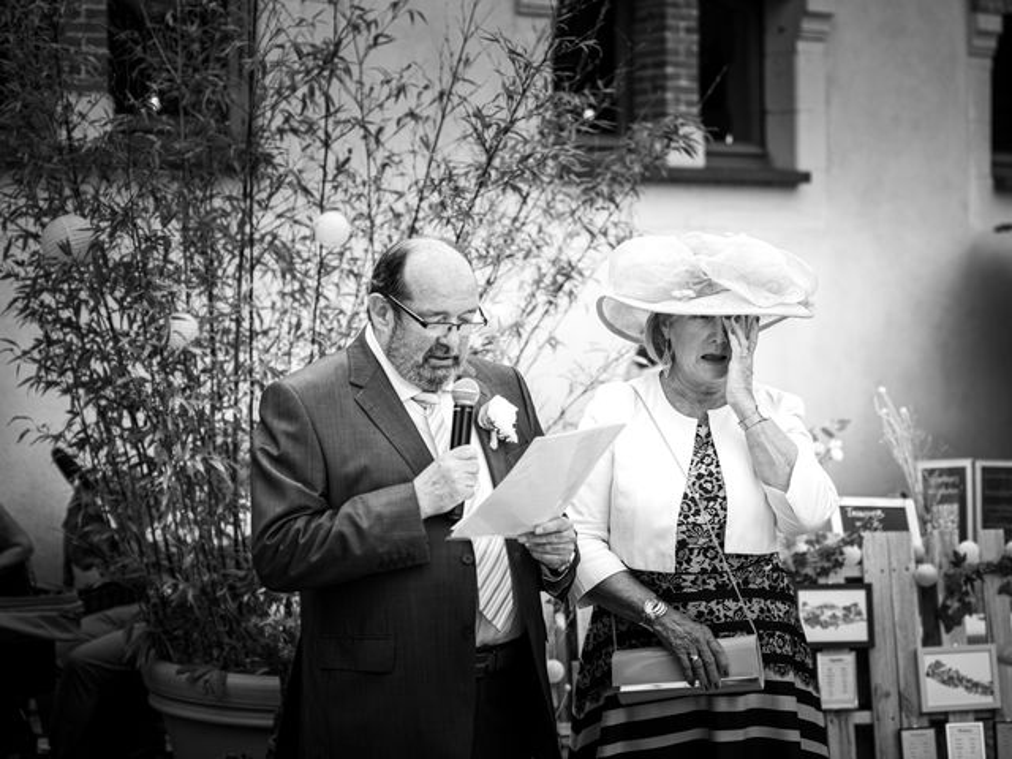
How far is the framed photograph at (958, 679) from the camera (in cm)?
534.4
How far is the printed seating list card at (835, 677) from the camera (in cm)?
526.2
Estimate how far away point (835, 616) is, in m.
5.273
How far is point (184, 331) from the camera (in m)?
4.564
